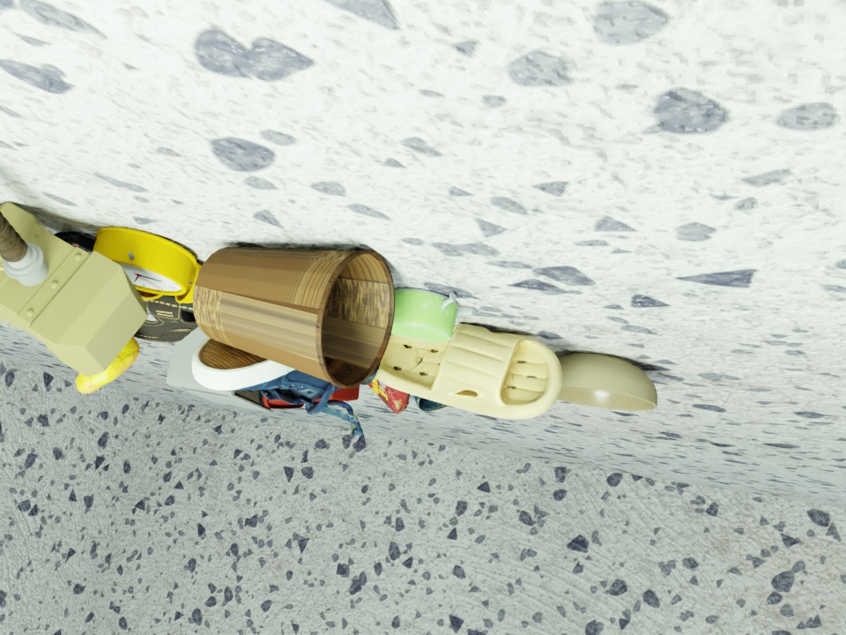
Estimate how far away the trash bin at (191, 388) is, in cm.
141.7
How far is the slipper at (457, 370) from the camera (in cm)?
98.5
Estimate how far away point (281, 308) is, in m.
0.740
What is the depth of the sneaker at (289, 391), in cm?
93.7
